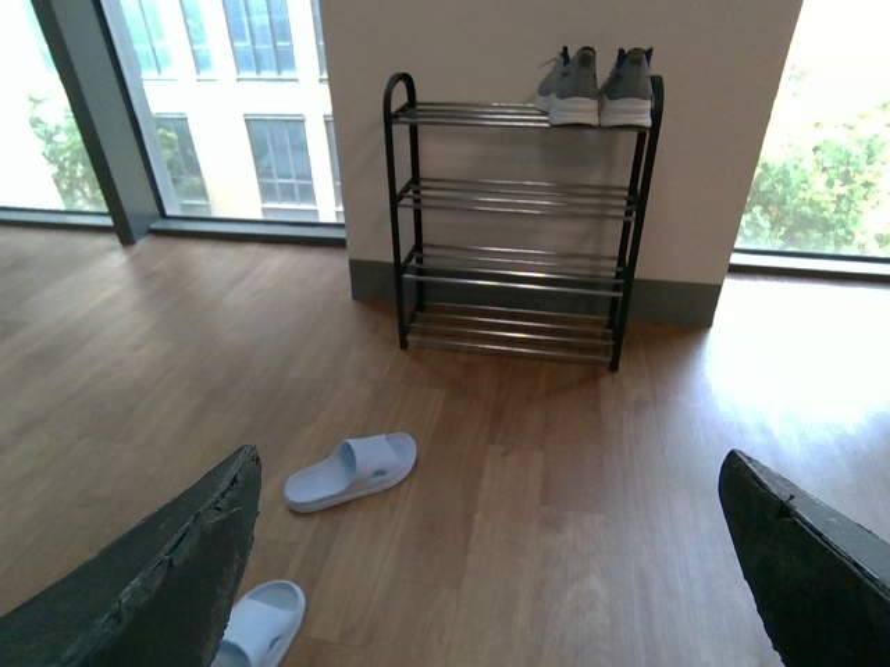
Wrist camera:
The side of the image the shoe rack near (511, 327) must move toward to reach the slipper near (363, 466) is the left.
toward the shoe rack near (511, 327), the camera-relative depth direction for the slipper: farther
In image terms, the vertical direction the slipper must move to reach the shoe rack near (511, 327) is up.
